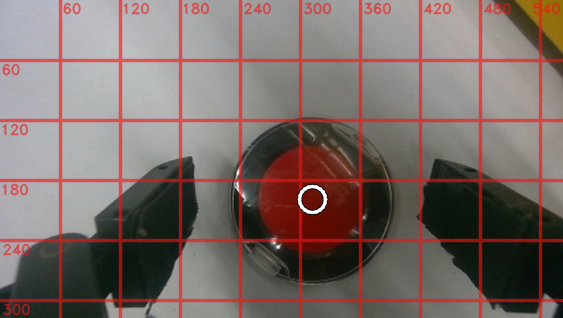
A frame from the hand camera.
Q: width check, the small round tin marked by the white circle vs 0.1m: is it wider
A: nope
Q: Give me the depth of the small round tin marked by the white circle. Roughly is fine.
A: 0.11m
